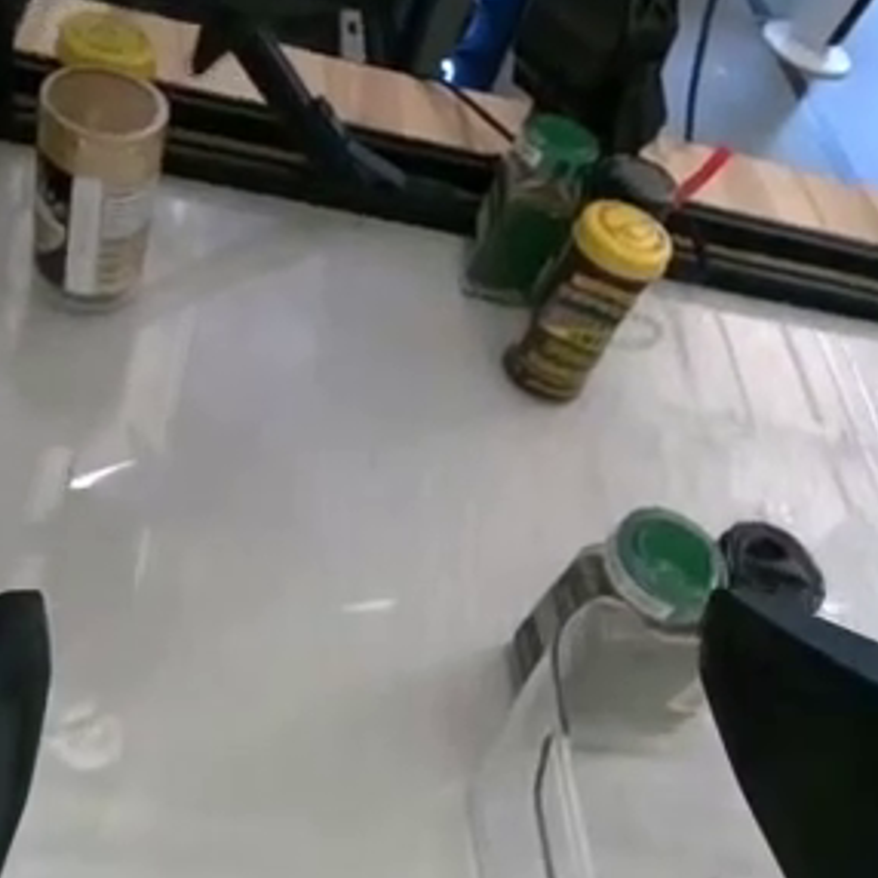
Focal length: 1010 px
<question>If a waterline drawn on the image rose steadily from its bottom edge, which of the tan-lidded jar at 102,108 or the yellow-lidded jar at 612,259 would it reach last?
Options: the yellow-lidded jar | the tan-lidded jar</question>
<answer>the tan-lidded jar</answer>
<question>Which way could the spice jar at 532,201 slide in the image and risk hitting the tan-lidded jar at 102,108, right or left?
Options: left | right</question>
<answer>left</answer>
<question>Would the claim 'the spice jar at 532,201 sits to the left of the tan-lidded jar at 102,108 from the camera's view' be a mistake?
Options: yes | no</question>
<answer>yes</answer>
<question>In OpenGL-style texture coordinates with v = 0 at the bottom of the image, which has the smaller v, the yellow-lidded jar at 612,259 or the tan-lidded jar at 102,108?
Options: the tan-lidded jar | the yellow-lidded jar</question>
<answer>the yellow-lidded jar</answer>
